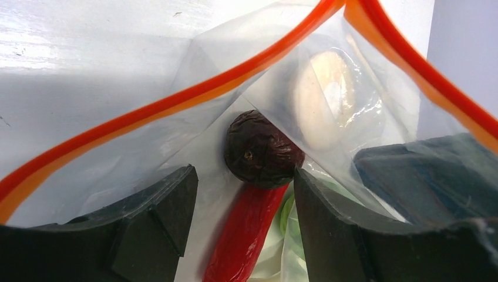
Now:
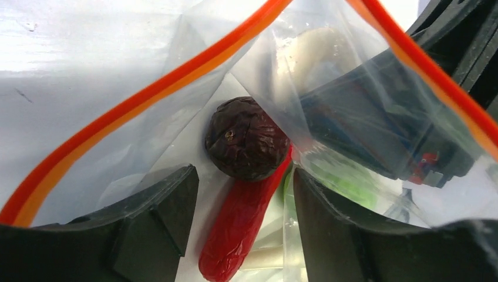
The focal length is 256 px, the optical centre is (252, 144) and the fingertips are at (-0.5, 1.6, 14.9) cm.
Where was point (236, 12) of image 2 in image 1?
[252, 36]
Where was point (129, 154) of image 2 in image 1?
[117, 166]
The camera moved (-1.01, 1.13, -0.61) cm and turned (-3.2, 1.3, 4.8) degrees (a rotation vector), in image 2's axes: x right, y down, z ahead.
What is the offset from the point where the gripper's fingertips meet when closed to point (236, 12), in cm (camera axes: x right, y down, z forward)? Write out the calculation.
Same point in image 1: (252, 36)
Lens distortion: small
With the camera's turn undone = (252, 36) rotated by (3.2, -1.3, -4.8) degrees = (236, 19)
Shift in y = 19 - 12 = 7 px, too small to triangulate
Estimated depth ≈ 17.0 cm
Right of the camera = (x - centre x) × depth / focal length = (236 - 252) × 17.0 / 256 = -1.1 cm
Down from the camera = (y - centre y) × depth / focal length = (12 - 144) × 17.0 / 256 = -8.8 cm
From the fingertips = (right, down, depth) - fingertips = (-1.1, -8.8, 17.0) - (-0.5, 1.6, 14.9) = (-0.6, -10.4, 2.1) cm
Is that point where the fingertips would close? no
